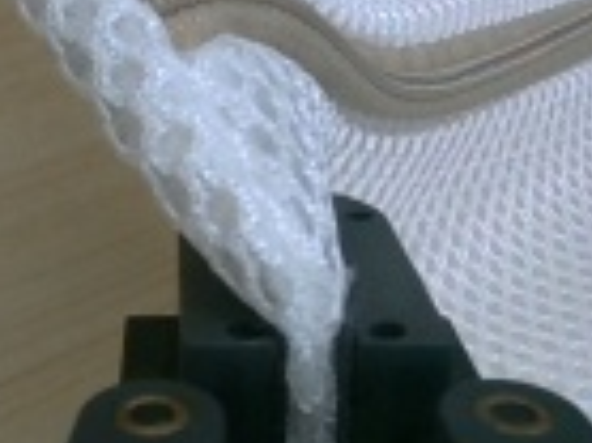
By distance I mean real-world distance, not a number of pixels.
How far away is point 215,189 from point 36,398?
6.0 cm

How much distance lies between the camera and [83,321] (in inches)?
5.43

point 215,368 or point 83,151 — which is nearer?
point 215,368

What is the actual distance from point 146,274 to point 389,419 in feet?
0.245

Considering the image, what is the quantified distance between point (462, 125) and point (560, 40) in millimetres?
42

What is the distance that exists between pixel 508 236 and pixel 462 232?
0.011 meters

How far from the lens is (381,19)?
175 millimetres

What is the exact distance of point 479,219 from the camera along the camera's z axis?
0.174 m

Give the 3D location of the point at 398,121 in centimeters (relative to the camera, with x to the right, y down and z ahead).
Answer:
(1.9, -1.9, 17.6)

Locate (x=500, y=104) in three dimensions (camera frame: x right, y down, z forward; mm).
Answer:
(42, -24, 196)

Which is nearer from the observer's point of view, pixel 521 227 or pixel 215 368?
pixel 215 368

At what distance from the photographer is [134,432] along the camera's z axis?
0.068 m

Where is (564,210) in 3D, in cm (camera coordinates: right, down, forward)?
(5.4, -0.2, 19.4)

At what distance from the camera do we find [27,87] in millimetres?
145

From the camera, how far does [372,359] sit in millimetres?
79

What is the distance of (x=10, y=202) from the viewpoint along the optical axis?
13.7cm

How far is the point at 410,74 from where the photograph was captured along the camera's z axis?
178mm

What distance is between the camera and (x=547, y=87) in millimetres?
206
